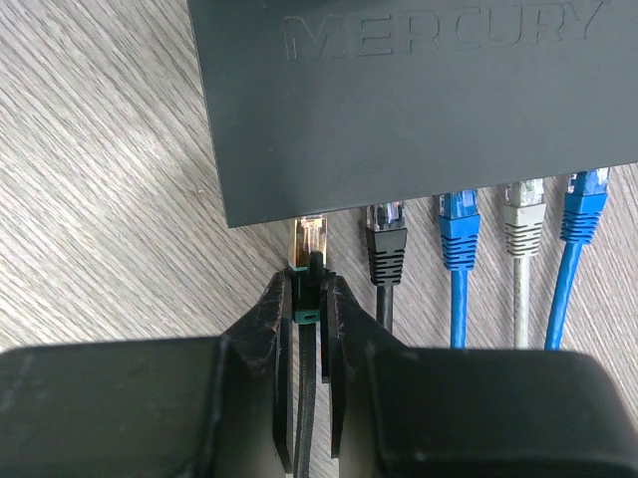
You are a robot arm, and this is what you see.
**If I'm looking through this camera, how far away is the black plug at (387, 239), in centimetres?**
14 cm

**Check if the surface at (517, 224) is closer to camera than the surface at (322, 317). Return a boolean.**
false

**The switch at (419, 109) vs the surface at (464, 296): is the first one farther from the camera? Return a boolean.**
false

**how far between the black plug at (387, 239) and the surface at (517, 224)
Use centimetres.**
6 cm

**distance from the surface at (514, 124) to the switch at (419, 109), in centimetres?**
3 cm

**Find the depth of the surface at (231, 246). Use centimetres.**
14 cm

**Range to the surface at (514, 124), in centimetres?**
13 cm

